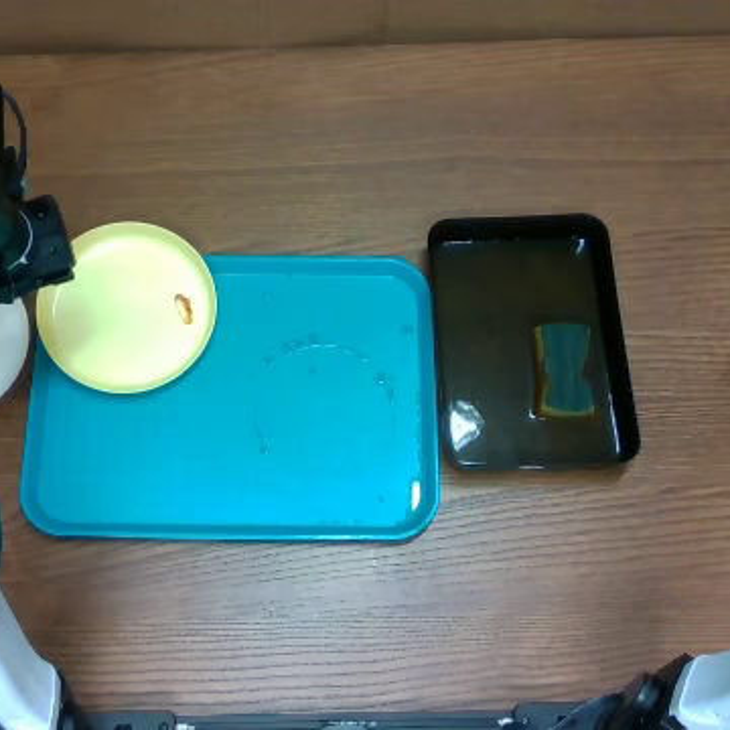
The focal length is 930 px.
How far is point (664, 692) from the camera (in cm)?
69.9
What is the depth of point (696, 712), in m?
0.65
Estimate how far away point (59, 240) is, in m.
0.77
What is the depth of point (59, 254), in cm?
76.6
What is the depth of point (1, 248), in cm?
71.3
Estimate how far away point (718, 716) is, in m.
0.63
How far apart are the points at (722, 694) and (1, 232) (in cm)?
60.4
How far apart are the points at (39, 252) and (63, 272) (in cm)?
2.8
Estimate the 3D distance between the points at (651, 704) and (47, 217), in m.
0.61
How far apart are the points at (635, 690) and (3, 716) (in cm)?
47.3
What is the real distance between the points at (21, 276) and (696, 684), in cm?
60.0
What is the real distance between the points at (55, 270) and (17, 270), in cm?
3.8
